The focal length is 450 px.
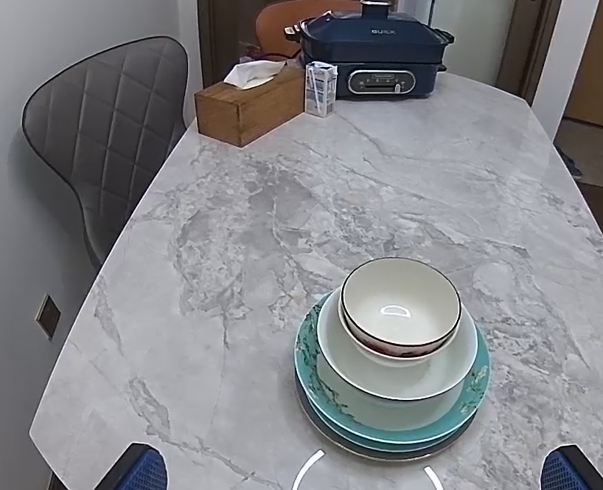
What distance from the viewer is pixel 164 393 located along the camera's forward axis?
0.429 metres

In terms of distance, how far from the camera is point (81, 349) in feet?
1.536

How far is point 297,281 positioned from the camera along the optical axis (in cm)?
55.7

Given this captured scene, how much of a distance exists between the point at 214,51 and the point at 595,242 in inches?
70.92

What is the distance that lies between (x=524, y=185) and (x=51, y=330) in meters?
1.170

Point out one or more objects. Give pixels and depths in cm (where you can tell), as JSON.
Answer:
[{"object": "dark blue electric cooker", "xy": [376, 54], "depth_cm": 91.4}, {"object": "grey marble table", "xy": [368, 201], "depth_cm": 69.6}, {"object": "wooden tissue box", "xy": [251, 102], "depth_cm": 78.7}, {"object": "small carton", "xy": [321, 88], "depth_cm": 89.5}, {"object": "larger white bowl", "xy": [405, 375]}, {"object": "grey quilted chair", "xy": [110, 128], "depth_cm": 97.2}]

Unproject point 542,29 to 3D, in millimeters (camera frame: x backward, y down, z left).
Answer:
(-1703, -1029, -1031)

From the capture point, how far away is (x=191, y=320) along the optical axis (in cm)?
50.5

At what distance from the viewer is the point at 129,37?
1395mm

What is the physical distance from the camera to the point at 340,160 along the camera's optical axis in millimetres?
793

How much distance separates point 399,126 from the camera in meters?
0.921

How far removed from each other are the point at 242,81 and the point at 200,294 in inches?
18.45

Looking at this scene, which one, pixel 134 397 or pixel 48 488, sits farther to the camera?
pixel 48 488

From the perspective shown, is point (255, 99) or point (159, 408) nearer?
point (159, 408)

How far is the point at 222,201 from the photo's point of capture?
0.686 meters

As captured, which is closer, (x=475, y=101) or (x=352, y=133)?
(x=352, y=133)

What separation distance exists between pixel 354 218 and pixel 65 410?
45.9 centimetres

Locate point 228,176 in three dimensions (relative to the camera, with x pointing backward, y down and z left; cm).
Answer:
(-73.7, -11.3, 11.9)
